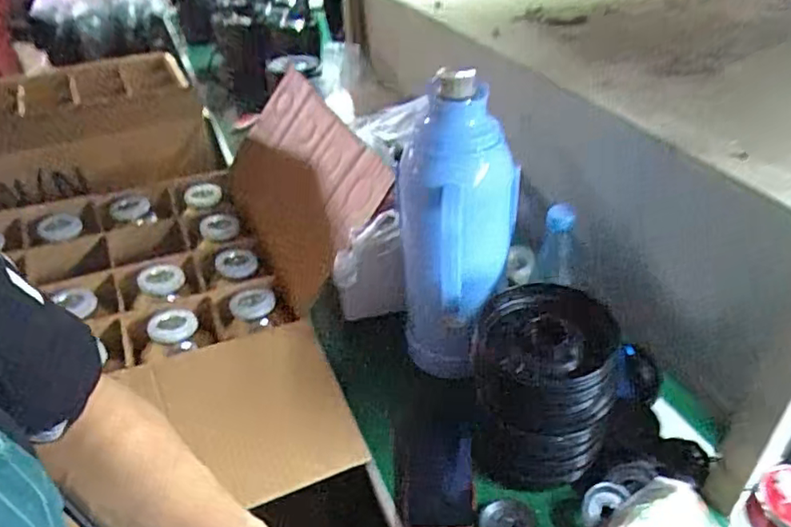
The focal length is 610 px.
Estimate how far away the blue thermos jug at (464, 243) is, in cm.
72.5
